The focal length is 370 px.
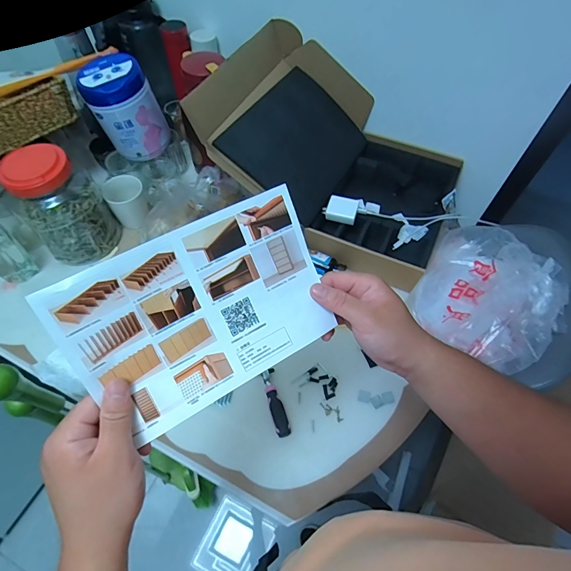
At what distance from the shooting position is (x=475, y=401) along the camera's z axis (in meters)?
0.32

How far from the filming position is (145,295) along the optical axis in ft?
0.93

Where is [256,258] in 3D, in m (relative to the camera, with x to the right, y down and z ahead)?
(-0.025, -0.023, 0.321)

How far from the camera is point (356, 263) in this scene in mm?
761

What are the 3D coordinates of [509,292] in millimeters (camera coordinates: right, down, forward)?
(361, 11, 599)

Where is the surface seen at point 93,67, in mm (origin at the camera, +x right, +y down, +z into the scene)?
(-381, -431, 737)

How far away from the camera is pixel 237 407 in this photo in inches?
25.62

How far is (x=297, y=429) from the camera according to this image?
63.6 centimetres

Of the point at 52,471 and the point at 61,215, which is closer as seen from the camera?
the point at 52,471

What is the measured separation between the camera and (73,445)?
255mm

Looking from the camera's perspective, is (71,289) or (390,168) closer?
(71,289)

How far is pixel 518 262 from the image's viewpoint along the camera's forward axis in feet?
2.01

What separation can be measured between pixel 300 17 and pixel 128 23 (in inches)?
16.11

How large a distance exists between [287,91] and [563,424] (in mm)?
775

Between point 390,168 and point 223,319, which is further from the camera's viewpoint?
point 390,168

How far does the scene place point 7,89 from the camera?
0.81 m

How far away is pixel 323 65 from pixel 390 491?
1255mm

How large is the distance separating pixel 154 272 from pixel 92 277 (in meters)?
0.04

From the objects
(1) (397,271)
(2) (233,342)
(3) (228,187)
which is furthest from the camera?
(3) (228,187)

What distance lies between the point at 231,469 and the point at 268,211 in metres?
0.47

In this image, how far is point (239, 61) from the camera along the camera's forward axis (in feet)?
2.35

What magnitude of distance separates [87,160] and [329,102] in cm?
61.4

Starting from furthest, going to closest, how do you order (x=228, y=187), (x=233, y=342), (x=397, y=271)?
(x=228, y=187), (x=397, y=271), (x=233, y=342)
